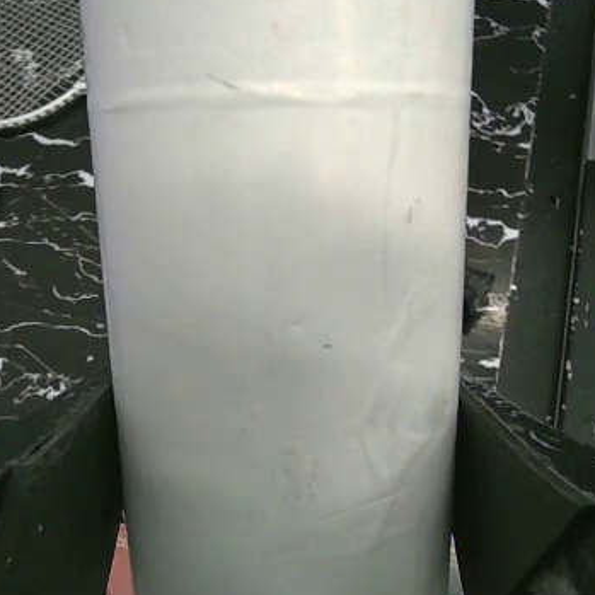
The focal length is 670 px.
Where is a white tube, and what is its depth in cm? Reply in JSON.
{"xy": [278, 28], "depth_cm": 8.5}
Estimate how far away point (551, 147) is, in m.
0.53
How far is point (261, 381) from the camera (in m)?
0.10
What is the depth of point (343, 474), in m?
0.10
